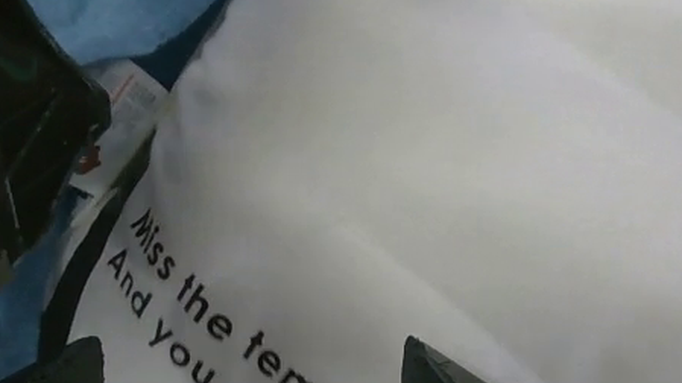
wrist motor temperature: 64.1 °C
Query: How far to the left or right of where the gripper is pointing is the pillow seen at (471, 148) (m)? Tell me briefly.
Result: Best guess: 0.059 meters to the right.
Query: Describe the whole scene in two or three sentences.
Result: A large white fabric item, which looks like a pillow or cushion, fills most of the view, with black printed text near the lower left that includes "Miss the" and "And you". Along the left side there is blue material, a dark shiny object and a white item with some red on it. Dark gripper tips show at the bottom edge.
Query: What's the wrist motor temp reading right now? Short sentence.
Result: The wrist motor temperature is 64.1 °C.
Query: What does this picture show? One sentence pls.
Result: A close view of a white, pillow-like fabric item with black lettering, next to some blue material and a dark object on the left.
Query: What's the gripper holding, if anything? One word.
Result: Nothing
